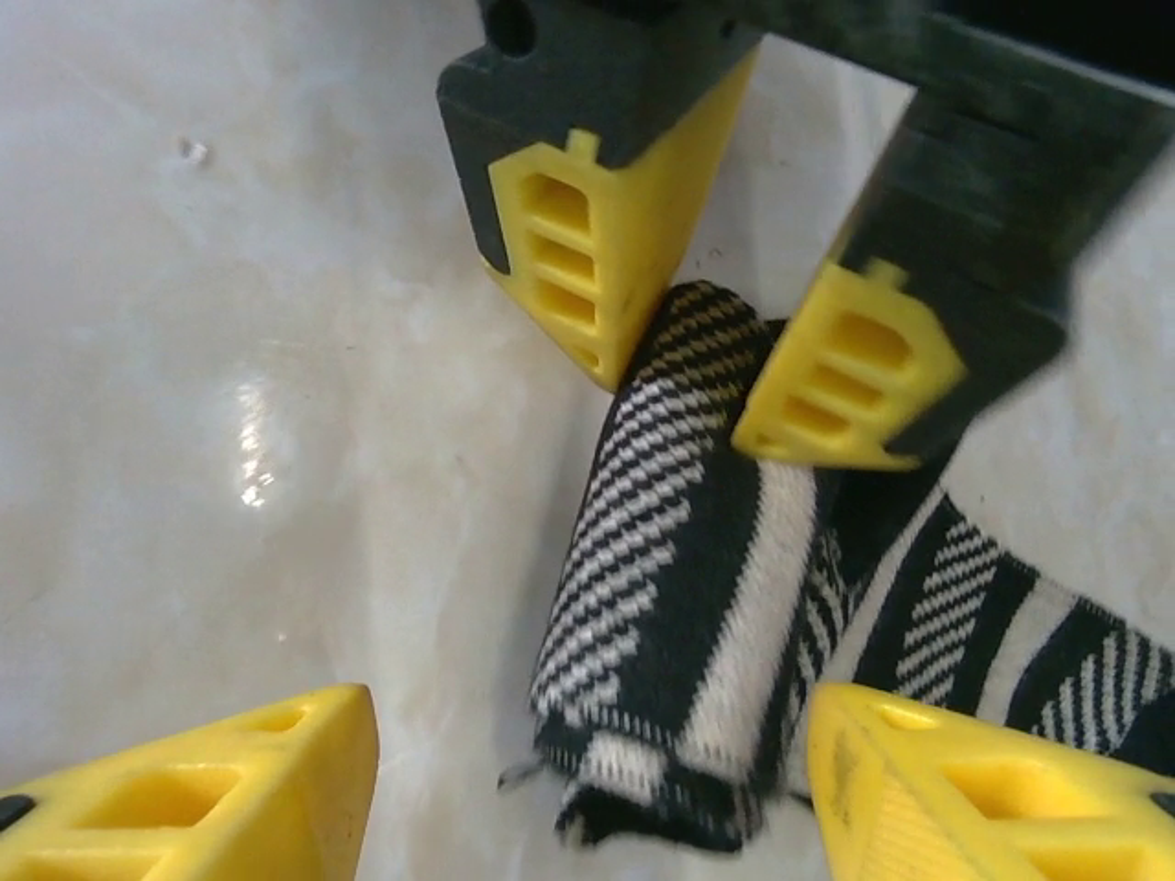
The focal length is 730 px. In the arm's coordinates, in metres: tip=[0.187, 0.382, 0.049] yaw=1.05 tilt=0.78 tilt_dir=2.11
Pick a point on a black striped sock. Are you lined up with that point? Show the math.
Black striped sock: at (680, 606)
Where the gripper would land if lowered straight down: (547, 707)
Offset right in the picture ~ 0.018 m
Offset up in the picture ~ 0.015 m
Picture right, in the arm's axes = (cos(yaw), sin(yaw)) = (cos(1.05), sin(1.05)) = (0.498, 0.867)
Picture up, in the arm's axes = (-sin(yaw), cos(yaw)) = (-0.867, 0.498)
Move = offset right * picture right + offset up * picture up = 0.018 * (0.498, 0.867) + 0.015 * (-0.867, 0.498) = (-0.004, 0.023) m
Goal = tip + move = (0.187, 0.382) + (-0.004, 0.023) = (0.183, 0.405) m
Distance to move = sqrt((-0.004)**2 + 0.023**2) = 0.023 m
Lined up (within 0.02 m)? 0.023 >= 0.02, so no
